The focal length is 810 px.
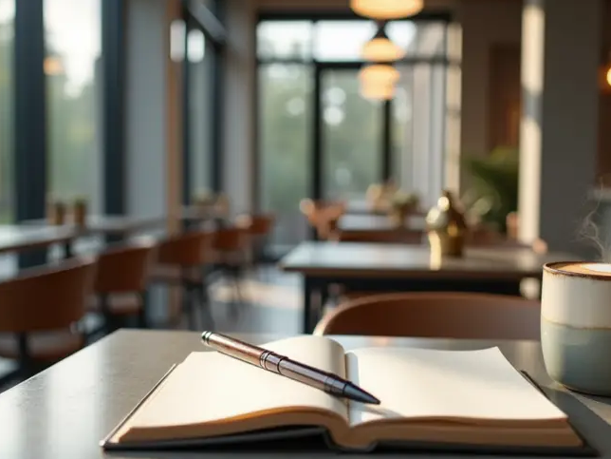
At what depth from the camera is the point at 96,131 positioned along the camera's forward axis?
5984 millimetres

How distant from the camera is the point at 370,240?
397 cm

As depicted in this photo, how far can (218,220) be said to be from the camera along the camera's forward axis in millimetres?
8463

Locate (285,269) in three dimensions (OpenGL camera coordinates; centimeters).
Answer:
(-6, -12, -252)

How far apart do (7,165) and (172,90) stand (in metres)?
2.27

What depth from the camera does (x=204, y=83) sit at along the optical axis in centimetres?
938

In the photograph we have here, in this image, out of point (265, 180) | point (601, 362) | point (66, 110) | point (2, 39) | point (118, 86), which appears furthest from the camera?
point (265, 180)

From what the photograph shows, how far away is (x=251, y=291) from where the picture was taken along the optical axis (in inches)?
318

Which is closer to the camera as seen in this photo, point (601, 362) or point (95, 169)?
point (601, 362)

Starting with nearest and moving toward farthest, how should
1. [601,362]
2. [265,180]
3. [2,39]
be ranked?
1. [601,362]
2. [2,39]
3. [265,180]

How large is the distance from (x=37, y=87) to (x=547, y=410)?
4.30 meters

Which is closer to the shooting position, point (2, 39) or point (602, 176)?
point (2, 39)

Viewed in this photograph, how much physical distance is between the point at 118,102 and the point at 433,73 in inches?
219

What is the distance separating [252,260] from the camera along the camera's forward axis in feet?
32.7

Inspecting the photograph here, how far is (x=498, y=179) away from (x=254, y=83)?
391cm

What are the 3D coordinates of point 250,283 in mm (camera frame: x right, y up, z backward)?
(-583, -580, -8708)

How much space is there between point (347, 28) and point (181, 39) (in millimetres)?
3857

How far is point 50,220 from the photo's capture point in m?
4.46

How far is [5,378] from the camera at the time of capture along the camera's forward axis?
4110mm

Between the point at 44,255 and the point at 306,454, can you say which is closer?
the point at 306,454

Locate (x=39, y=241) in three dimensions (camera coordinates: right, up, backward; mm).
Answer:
(-1166, -54, -3591)

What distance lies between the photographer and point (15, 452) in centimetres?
69

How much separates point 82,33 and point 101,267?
2.29 metres
